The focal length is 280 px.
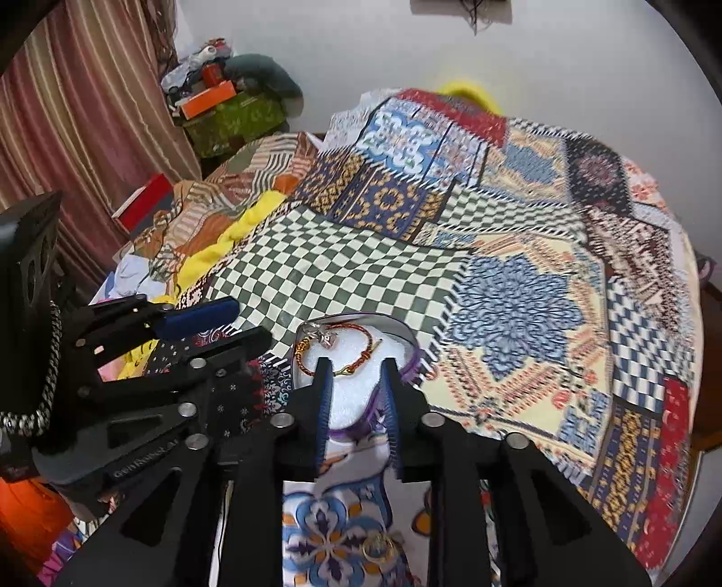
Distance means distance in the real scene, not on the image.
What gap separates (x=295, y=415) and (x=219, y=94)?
4.847 feet

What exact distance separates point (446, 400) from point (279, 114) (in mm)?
1693

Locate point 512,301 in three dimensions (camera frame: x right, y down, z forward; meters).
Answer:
(0.145, 0.002, 0.223)

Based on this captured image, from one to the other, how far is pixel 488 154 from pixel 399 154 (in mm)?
179

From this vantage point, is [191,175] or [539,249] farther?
[191,175]

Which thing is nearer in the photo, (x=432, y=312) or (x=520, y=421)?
(x=520, y=421)

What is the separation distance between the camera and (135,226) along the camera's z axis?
837 mm

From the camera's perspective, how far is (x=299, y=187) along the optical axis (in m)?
0.447

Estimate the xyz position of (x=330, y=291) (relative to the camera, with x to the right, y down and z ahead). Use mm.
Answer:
(-21, -8, 273)

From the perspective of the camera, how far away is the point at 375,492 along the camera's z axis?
140mm

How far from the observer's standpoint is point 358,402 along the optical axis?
17.9 centimetres

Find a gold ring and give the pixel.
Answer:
(377, 548)

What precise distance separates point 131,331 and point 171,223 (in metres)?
0.770

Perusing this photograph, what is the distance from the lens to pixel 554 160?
0.405m

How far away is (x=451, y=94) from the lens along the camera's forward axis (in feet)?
2.979

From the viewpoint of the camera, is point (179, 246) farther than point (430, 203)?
Yes

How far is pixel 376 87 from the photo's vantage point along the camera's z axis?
1.048m

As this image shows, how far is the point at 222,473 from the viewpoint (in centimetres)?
6.1
